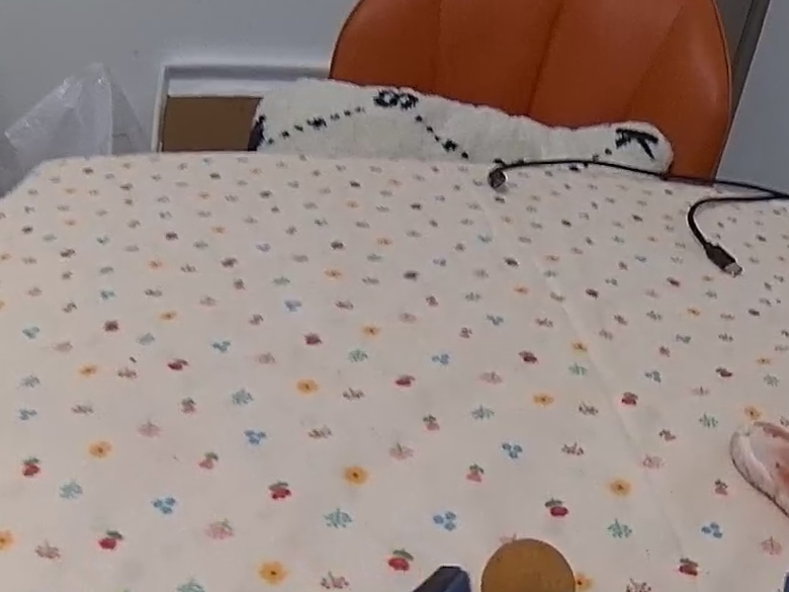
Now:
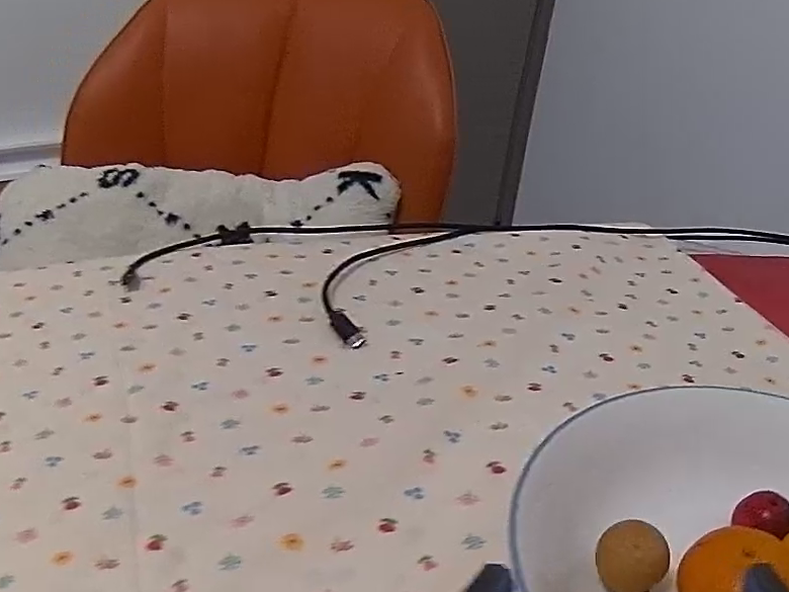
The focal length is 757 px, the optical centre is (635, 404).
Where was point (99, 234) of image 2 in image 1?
[375, 149]
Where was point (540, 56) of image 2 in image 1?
[752, 48]
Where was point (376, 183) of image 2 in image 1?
[653, 143]
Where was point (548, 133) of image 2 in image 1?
[754, 123]
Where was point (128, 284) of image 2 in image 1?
[496, 187]
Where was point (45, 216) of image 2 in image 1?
[316, 123]
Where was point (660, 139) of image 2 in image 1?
out of view
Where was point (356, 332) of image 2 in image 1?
[732, 262]
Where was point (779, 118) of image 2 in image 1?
out of view
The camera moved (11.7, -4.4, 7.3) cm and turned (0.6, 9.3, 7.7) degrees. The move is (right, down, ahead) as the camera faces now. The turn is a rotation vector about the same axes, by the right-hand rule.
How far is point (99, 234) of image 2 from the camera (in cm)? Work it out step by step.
Same point in image 1: (375, 149)
Lens distortion: too large to triangulate
Depth ≈ 59.6 cm
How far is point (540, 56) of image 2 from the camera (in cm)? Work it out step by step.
Same point in image 1: (752, 48)
Lens distortion: too large to triangulate
Depth ≈ 165.7 cm
